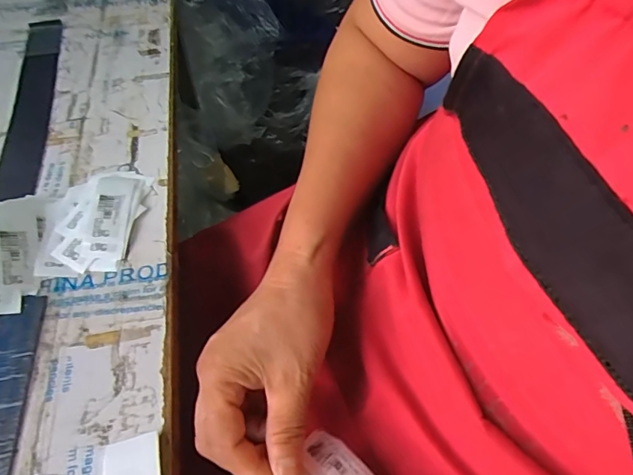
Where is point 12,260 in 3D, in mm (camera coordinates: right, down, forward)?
(-224, 17, 335)

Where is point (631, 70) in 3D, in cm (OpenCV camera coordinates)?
(10.3, -5.5, 14.9)

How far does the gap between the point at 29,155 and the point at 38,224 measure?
0.349ft

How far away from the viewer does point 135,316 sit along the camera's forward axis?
33.0cm

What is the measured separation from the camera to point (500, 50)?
0.178m

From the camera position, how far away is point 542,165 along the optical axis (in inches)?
6.87

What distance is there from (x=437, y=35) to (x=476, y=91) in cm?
11.2

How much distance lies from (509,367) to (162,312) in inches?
9.22

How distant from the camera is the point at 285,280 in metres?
0.267

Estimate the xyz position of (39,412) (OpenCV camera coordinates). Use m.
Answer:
(-0.177, 0.111, 0.290)

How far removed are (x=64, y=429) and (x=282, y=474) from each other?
14.2cm

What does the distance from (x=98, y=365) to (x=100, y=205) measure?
135 mm

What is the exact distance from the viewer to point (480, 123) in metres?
0.200

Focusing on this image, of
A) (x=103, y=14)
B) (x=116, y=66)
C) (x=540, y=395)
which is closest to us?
(x=540, y=395)

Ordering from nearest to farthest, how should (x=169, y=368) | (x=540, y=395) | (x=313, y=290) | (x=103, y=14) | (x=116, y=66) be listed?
(x=540, y=395), (x=313, y=290), (x=169, y=368), (x=116, y=66), (x=103, y=14)

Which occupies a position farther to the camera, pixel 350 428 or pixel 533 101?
pixel 350 428

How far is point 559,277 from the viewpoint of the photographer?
0.180 m

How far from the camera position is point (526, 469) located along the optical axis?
0.739 feet

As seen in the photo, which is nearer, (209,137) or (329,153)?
(329,153)

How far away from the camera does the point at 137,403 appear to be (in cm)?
29.4

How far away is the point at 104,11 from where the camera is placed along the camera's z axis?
1.928 ft

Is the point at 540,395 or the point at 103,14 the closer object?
the point at 540,395

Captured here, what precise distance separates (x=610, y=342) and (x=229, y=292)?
298 millimetres
